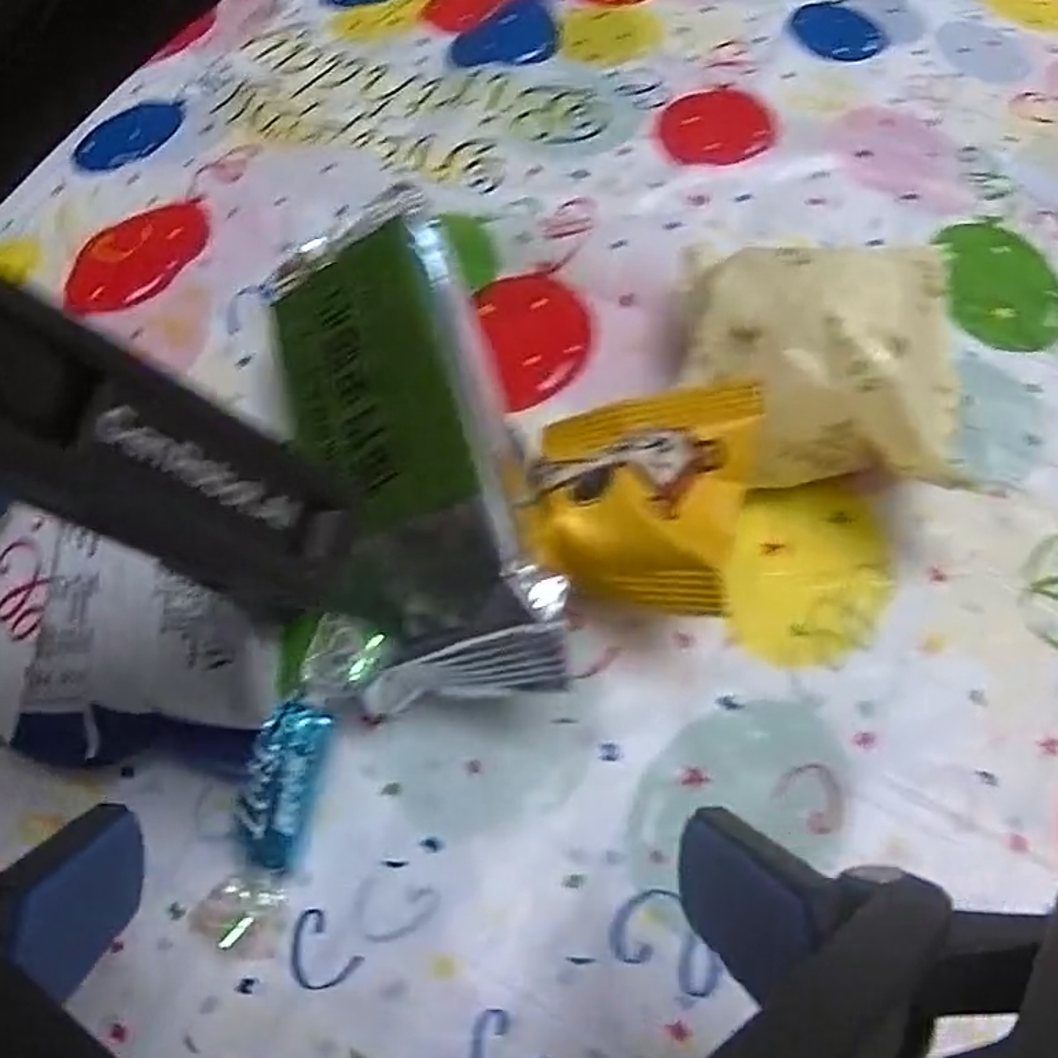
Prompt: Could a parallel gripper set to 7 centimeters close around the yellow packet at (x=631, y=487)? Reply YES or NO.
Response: YES

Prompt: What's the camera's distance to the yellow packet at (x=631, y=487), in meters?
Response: Its depth is about 0.197 meters.

